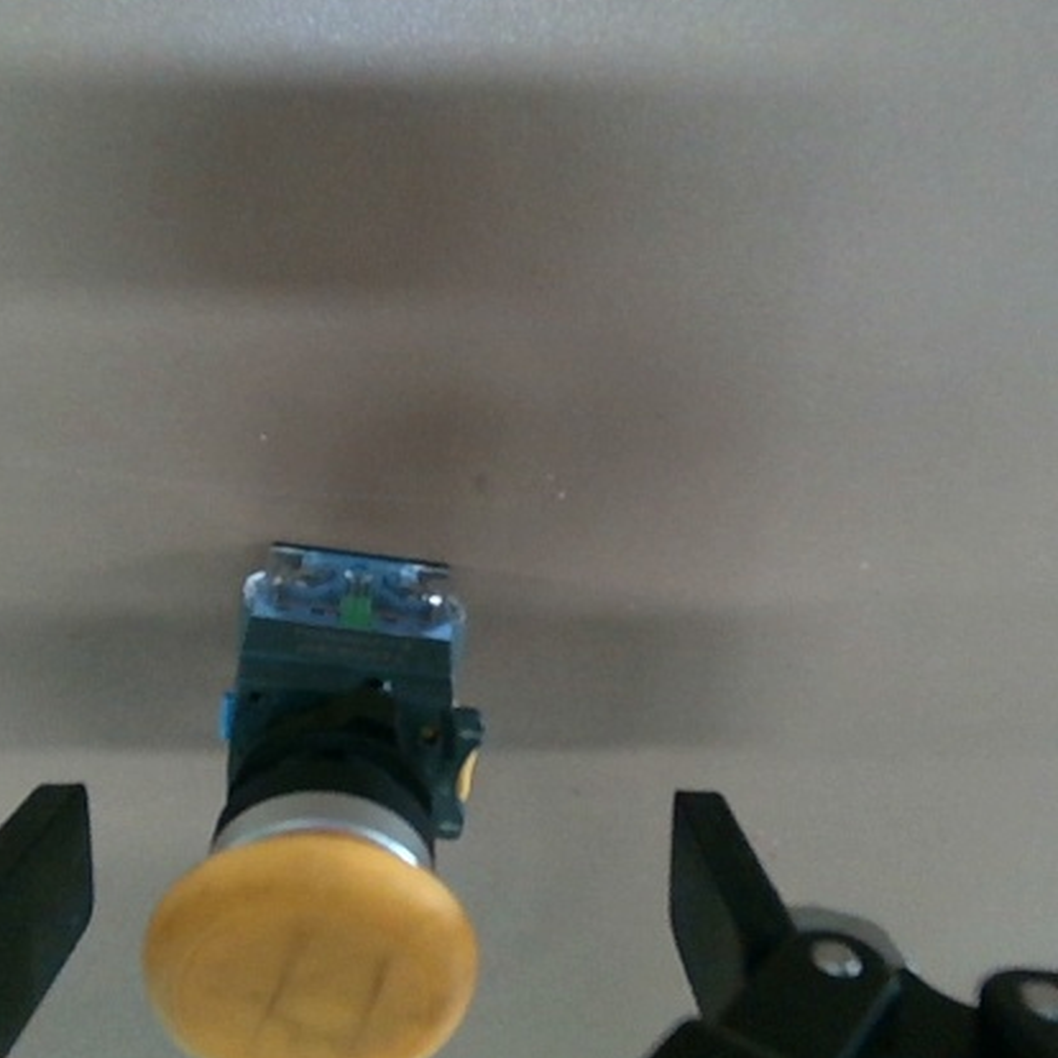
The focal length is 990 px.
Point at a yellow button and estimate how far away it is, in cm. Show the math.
Position in the image: (305, 949)
Endpoints: (144, 949), (476, 949)
Span in the image = 476 - 144 = 332 px
Physical span ≈ 3.7 cm
Depth = focal length * physical span / span in the image = 990 * 3.7 / 332 = 11.0 cm
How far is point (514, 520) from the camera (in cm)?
17.5
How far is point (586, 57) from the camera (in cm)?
14.7
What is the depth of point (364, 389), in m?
0.165
